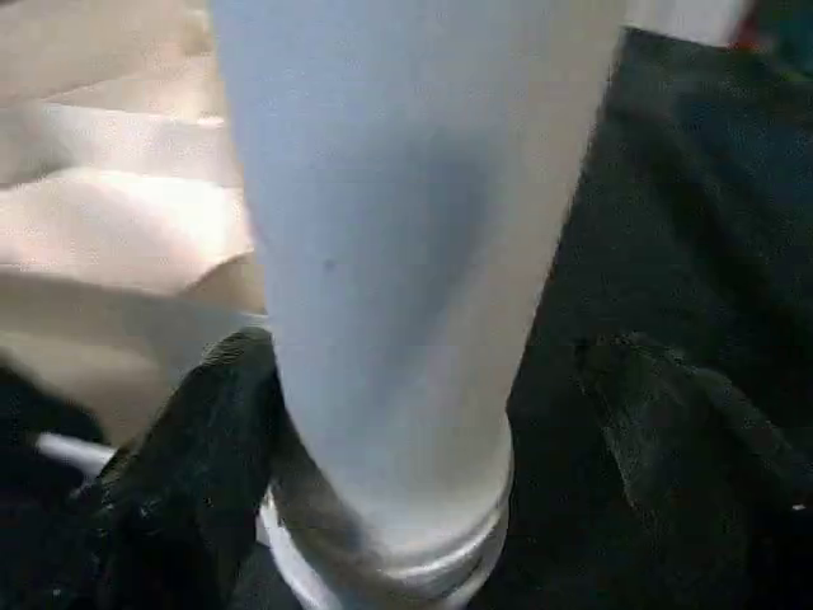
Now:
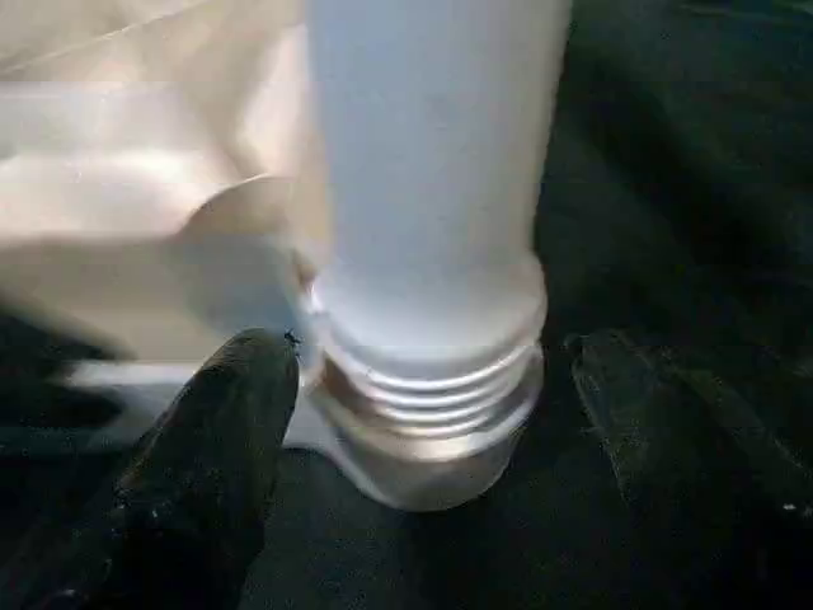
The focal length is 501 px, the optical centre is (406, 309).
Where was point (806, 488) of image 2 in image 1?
on the gripper
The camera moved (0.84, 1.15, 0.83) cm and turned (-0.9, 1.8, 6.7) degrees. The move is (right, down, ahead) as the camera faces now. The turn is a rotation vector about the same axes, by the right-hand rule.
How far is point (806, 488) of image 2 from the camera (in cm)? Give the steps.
Same point in image 1: it moves with the camera, so can't triangulate
Depth: about 5.7 cm
